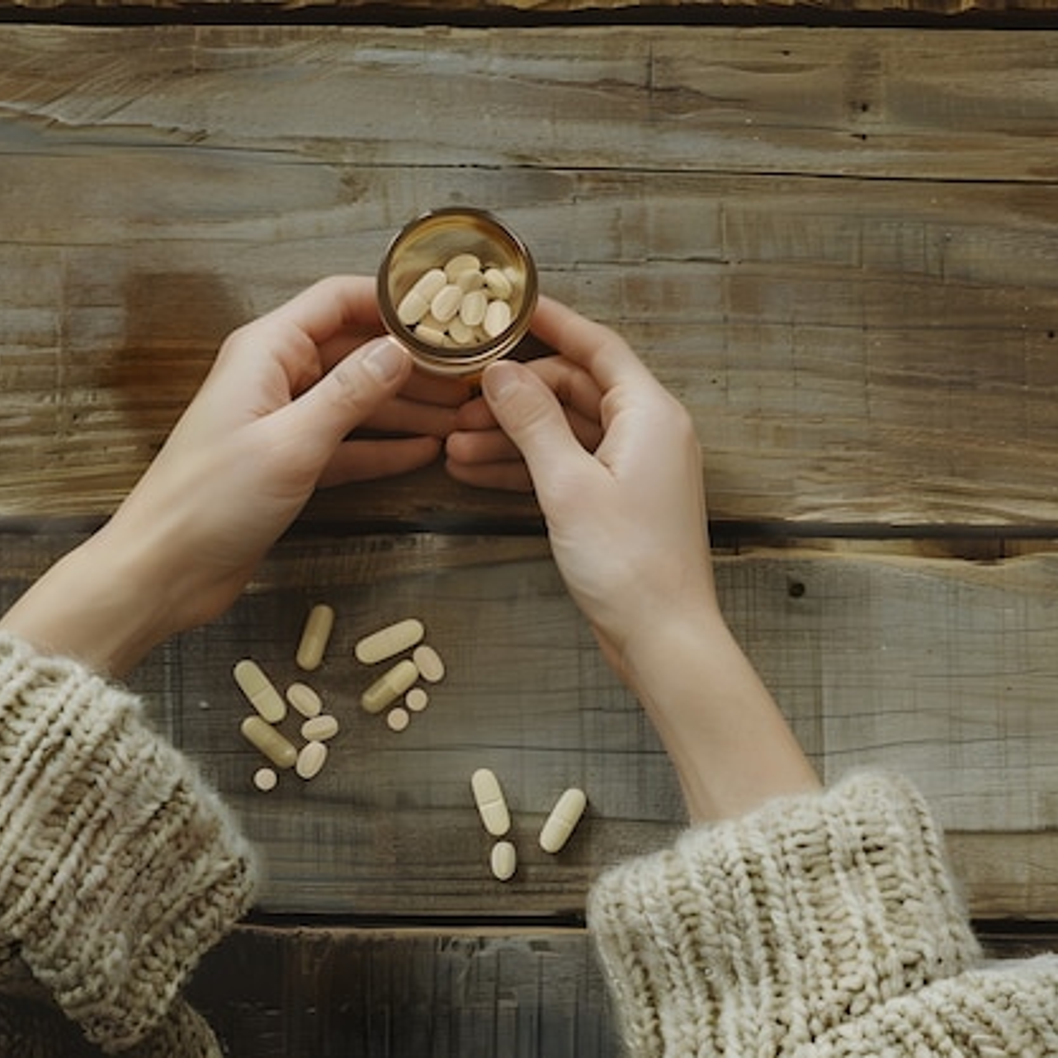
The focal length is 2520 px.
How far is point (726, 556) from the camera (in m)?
0.880
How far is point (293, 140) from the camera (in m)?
0.884
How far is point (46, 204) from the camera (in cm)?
88.3
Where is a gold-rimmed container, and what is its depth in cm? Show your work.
Pixel: (437, 254)
Edges: (450, 374), (460, 206)
Apparent size = sqrt((460 - 450)**2 + (374 - 206)**2) = 168 px
True size ~ 5.6 cm
Depth = focal length * true size / apparent size = 2520 * 5.6 / 168 = 84.0 cm
